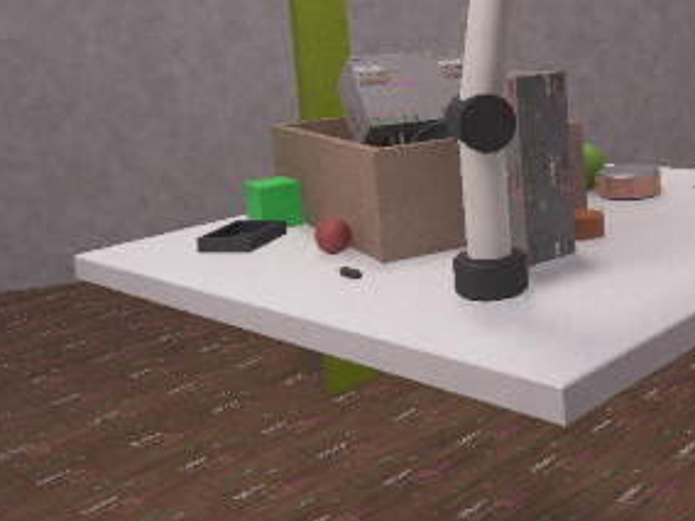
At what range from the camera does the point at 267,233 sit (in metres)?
1.133

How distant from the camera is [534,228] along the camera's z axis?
35.67 inches

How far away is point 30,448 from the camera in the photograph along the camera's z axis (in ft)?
8.002

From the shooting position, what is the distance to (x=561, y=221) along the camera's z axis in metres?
0.925

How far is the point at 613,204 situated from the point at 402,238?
12.74 inches

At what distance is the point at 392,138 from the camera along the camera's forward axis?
118.3cm

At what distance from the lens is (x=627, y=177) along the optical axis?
3.752 feet

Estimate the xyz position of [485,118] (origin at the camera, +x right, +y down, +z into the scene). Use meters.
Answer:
(0.118, -0.121, 0.780)

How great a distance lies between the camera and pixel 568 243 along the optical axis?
935 mm

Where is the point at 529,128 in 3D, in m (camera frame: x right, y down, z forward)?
(0.177, -0.128, 0.883)

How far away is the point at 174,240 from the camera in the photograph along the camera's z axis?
3.952ft
